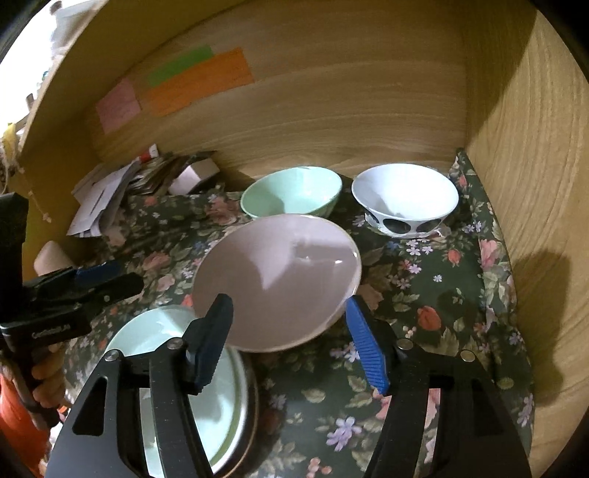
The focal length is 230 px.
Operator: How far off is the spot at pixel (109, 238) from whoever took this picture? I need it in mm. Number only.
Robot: 352
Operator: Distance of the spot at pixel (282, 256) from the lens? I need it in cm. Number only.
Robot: 25.7
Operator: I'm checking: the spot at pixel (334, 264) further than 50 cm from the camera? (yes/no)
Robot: no
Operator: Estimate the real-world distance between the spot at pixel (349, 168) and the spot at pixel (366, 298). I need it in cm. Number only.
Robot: 22.2
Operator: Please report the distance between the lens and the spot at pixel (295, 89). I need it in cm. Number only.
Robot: 27.1
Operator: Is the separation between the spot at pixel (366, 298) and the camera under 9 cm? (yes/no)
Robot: no
